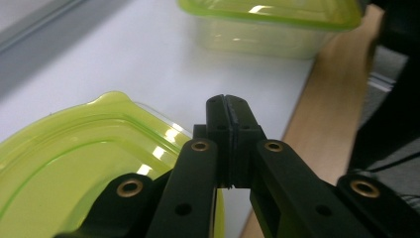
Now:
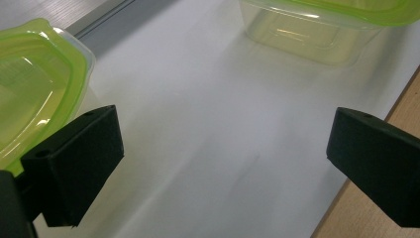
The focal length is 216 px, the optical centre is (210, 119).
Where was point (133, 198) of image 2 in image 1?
out of view
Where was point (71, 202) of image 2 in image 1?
on the gripper
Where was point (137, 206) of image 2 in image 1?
out of view
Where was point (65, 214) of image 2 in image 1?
on the gripper
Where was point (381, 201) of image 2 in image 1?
on the gripper
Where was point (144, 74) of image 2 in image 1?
out of view
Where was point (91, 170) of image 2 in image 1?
on the gripper
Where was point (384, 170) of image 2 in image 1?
on the gripper
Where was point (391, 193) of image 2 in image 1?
on the gripper
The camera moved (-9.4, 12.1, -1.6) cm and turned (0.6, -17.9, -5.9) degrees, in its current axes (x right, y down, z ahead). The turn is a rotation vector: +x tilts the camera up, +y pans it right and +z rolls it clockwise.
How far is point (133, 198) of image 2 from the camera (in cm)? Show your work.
Match in image 1: out of view, so can't triangulate
Depth ≈ 12.8 cm
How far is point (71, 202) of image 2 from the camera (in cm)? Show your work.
Match in image 1: it moves with the camera, so can't triangulate
Depth ≈ 6.4 cm
